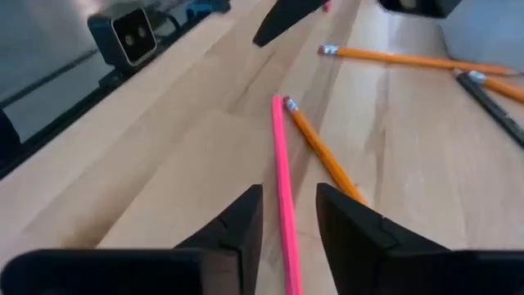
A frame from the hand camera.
(1) Work out where to send the fingers, relative to themselves, to reach the dark pencil at pixel x=495, y=111.
[A] 17 centimeters left, 1 centimeter up and 11 centimeters forward [B] 17 centimeters right, 1 centimeter up and 11 centimeters forward
Solution: B
(2) Gripper aimed at the orange pencil at pixel x=328, y=49, within 3.5 centimeters?
[A] No [B] Yes
Solution: A
(3) which direction should the robot hand go, and how much, to face the pink pencil at pixel x=291, y=263 straight on
[A] 0 centimeters right and 5 centimeters down [B] 0 centimeters right and 5 centimeters up
Solution: A
(4) Along the gripper's pointing direction, would the orange pencil at pixel x=328, y=49 lie beyond a 15 centimeters advance?
[A] Yes [B] No
Solution: A
(5) How far to go forward till I'm level with the pink pencil at pixel x=291, y=263? No need to be exact.
Solution: 1 centimeter
